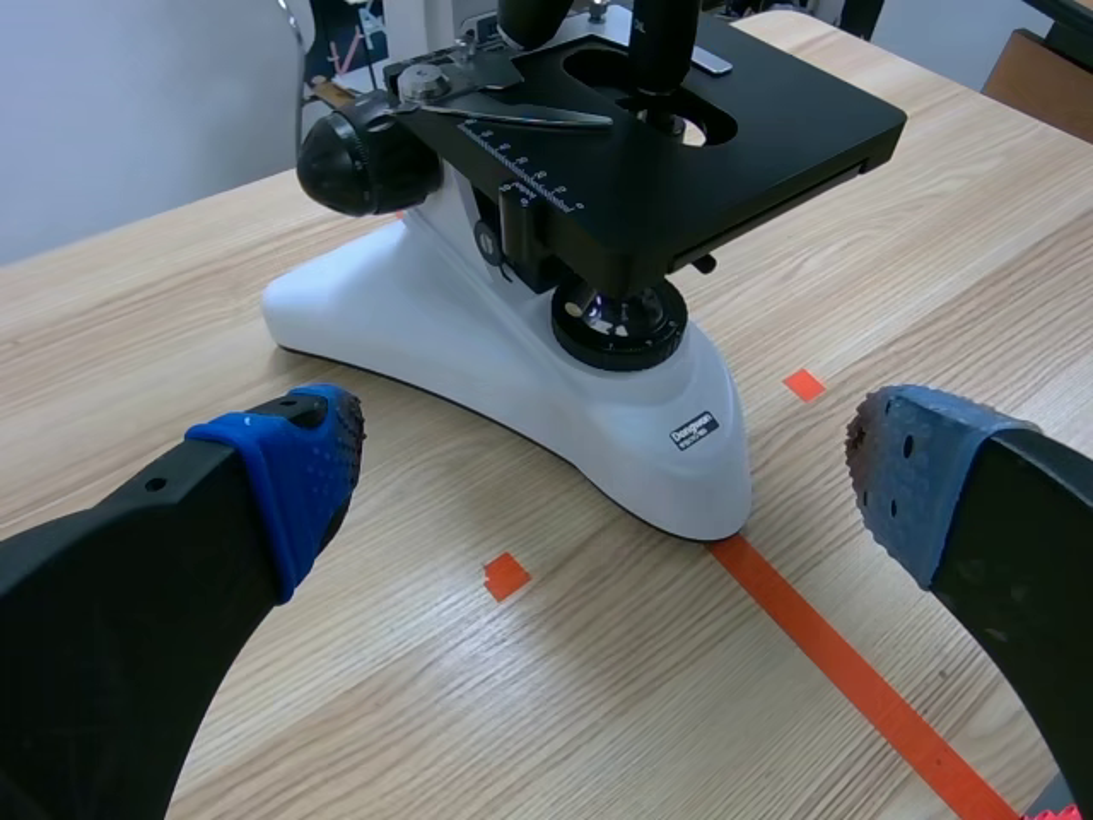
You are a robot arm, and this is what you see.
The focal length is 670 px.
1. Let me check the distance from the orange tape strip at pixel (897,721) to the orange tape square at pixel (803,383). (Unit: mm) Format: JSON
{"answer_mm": 191}
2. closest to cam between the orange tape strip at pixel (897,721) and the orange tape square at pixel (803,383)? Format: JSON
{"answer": "orange tape strip"}
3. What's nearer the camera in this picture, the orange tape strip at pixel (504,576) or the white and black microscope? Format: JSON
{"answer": "white and black microscope"}
